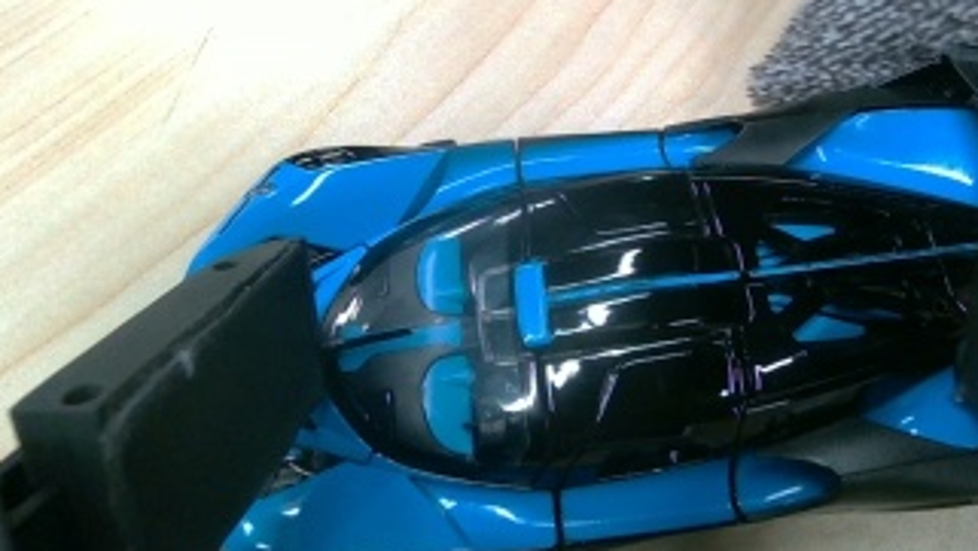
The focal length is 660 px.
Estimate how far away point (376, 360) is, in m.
0.10
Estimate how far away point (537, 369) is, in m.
0.09
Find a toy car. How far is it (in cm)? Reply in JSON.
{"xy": [641, 315], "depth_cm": 8.8}
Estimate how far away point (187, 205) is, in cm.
13.1
